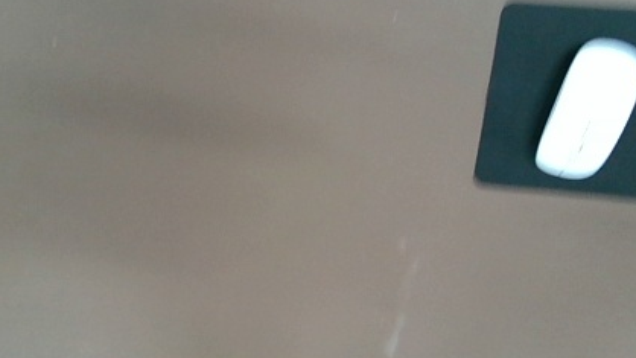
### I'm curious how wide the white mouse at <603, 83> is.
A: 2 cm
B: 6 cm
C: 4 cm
B

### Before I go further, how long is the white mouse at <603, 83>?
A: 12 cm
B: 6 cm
A

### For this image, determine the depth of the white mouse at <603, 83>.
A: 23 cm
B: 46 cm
B

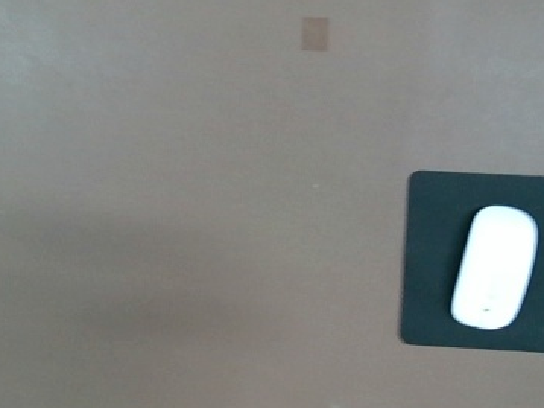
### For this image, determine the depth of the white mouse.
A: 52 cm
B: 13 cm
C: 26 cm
A

